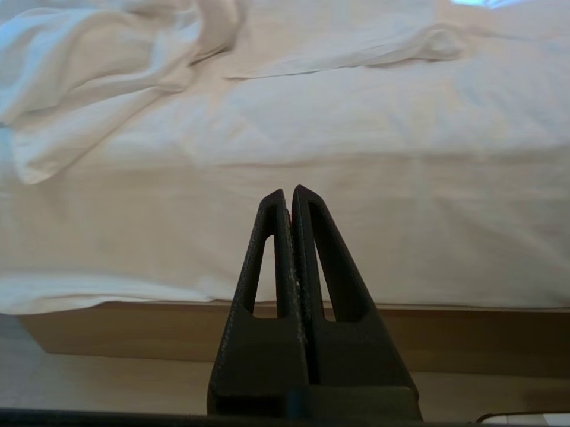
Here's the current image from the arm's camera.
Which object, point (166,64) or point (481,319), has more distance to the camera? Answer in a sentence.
Between point (166,64) and point (481,319), the object deeper in the scene is point (481,319).
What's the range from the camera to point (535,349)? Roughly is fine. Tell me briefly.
Point (535,349) appears at a camera distance of 0.72 meters.
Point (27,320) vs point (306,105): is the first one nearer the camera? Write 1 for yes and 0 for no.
0
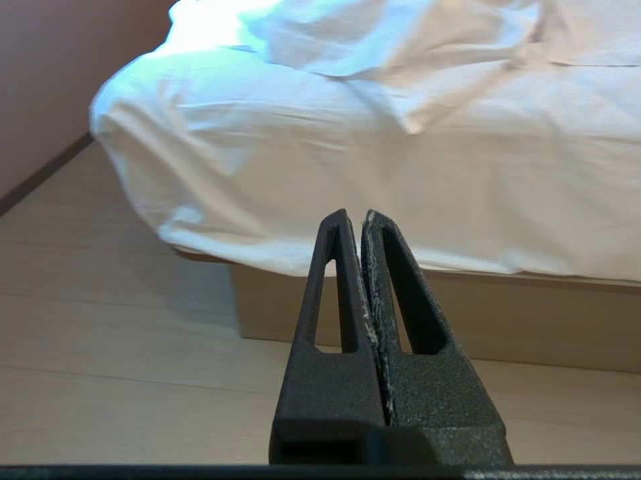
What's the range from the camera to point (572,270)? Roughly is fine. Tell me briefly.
Point (572,270) appears at a camera distance of 0.63 meters.
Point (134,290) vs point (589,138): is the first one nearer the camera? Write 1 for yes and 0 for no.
0
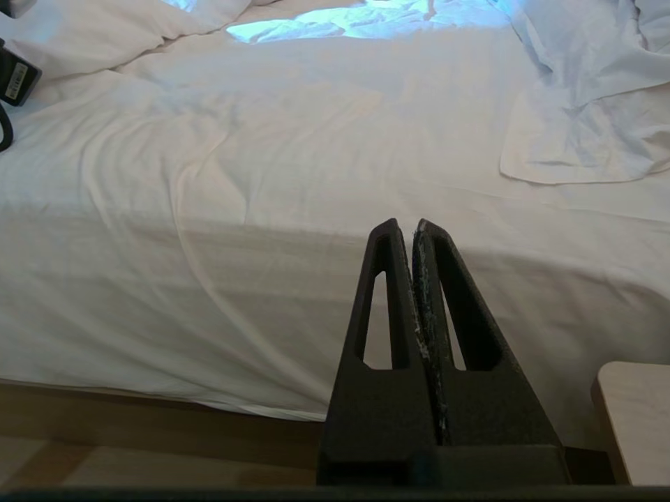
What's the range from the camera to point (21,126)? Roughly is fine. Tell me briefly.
Point (21,126) appears at a camera distance of 0.52 meters.
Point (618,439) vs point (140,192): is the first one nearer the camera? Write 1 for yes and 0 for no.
1
